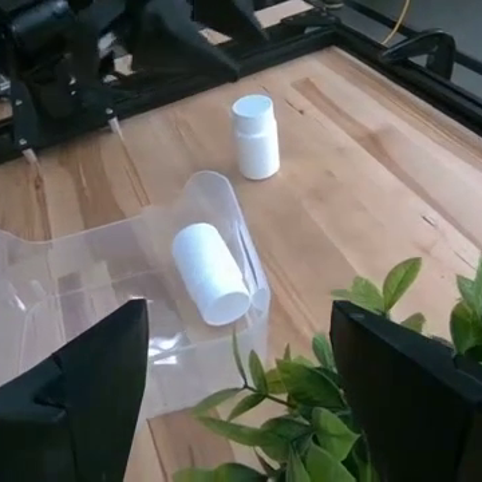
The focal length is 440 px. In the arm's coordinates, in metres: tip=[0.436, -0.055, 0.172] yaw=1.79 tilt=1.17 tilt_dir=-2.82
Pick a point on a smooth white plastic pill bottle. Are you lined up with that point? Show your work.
Smooth white plastic pill bottle: pixel (210, 273)
Where the gripper would land if lowered straight down: below the picture
Offset right in the picture ≈ -0.036 m
Offset up in the picture ≈ 0.136 m
Picture right, in the arm's axes = (cos(yaw), sin(yaw)) = (cos(1.79), sin(1.79)) = (-0.217, 0.976)
Picture up, in the arm's axes = (-sin(yaw), cos(yaw)) = (-0.976, -0.217)
Move = offset right * picture right + offset up * picture up = -0.036 * (-0.217, 0.976) + 0.136 * (-0.976, -0.217) = (-0.125, -0.065) m
New position = tip + move = (0.436, -0.055) + (-0.125, -0.065) = (0.311, -0.120) m
Distance to move = sqrt((-0.125)^2 + (-0.065)^2) = 0.141 m
Lined up (within 0.02 m)? 0.141 >= 0.02, so no
